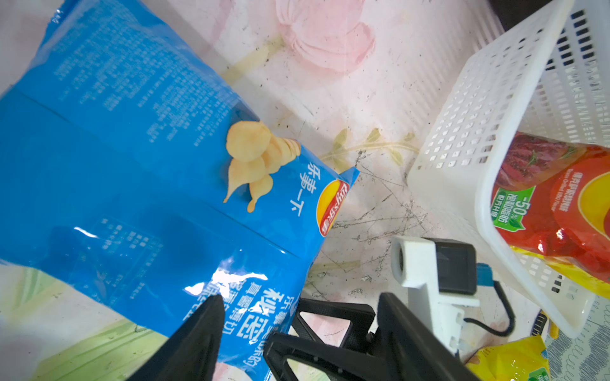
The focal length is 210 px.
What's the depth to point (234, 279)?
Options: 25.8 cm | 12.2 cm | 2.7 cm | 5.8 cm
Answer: 12.2 cm
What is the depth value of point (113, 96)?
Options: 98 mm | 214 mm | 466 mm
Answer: 98 mm
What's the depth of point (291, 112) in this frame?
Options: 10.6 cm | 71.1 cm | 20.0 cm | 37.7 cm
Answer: 20.0 cm
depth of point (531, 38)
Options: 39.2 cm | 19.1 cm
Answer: 19.1 cm
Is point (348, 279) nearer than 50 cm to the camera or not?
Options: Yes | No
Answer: Yes
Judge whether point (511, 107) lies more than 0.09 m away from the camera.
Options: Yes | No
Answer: Yes
